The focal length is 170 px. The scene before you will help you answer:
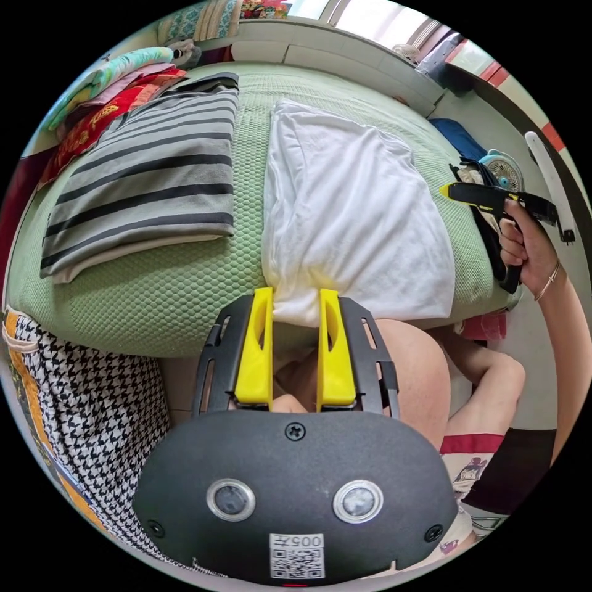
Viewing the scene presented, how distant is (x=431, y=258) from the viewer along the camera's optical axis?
0.676 ft

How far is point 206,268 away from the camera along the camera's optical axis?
154 mm

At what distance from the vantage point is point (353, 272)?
177mm

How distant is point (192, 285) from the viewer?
149 millimetres

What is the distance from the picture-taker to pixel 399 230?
0.203 metres

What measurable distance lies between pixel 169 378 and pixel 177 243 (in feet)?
1.903

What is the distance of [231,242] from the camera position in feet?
0.533

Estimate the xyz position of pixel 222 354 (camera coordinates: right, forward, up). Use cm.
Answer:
(-3.6, 7.5, -2.6)

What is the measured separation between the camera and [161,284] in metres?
0.139

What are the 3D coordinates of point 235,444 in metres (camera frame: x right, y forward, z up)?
(-0.020, 0.041, -0.046)

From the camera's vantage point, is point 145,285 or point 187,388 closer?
point 145,285

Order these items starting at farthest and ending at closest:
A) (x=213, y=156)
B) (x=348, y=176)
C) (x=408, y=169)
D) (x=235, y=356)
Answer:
(x=408, y=169)
(x=348, y=176)
(x=213, y=156)
(x=235, y=356)

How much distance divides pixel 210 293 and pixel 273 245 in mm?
76

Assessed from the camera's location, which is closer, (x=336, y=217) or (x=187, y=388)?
(x=336, y=217)

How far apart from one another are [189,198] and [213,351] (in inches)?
5.99

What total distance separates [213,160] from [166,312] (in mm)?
165

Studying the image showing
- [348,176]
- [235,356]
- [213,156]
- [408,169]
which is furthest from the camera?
[408,169]

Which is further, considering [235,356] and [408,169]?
[408,169]

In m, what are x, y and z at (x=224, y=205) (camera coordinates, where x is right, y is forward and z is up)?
(-0.073, 0.146, 0.093)

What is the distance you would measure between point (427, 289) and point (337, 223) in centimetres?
15.3

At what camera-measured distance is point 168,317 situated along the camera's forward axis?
0.145 m

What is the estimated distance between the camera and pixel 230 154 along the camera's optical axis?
0.146 m

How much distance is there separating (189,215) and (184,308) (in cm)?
8.9
